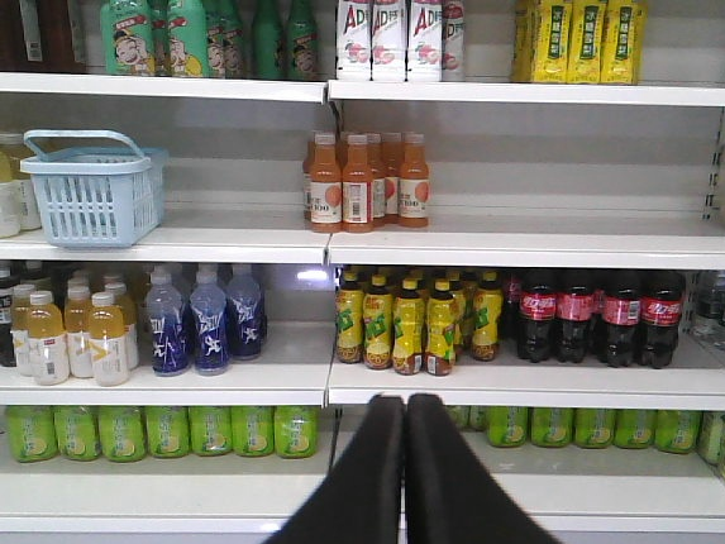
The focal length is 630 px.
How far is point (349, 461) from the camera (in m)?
0.091
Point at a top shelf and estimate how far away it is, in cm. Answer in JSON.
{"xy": [532, 95], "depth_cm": 107.8}
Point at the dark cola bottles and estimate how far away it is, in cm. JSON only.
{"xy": [595, 315], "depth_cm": 140.1}
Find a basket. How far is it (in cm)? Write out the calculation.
Position in the image: (92, 190)
Opposite edges: (33, 189), (163, 189)
Apparent size = 163 − 33 = 130 px
Real size ≈ 24.4 cm
Depth = focal length × real size / apparent size = 630 × 24.4 / 130 = 118.2 cm
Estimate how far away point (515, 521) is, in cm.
7.6
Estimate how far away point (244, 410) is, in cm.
141.4
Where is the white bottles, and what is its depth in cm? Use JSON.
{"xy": [399, 36], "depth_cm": 114.5}
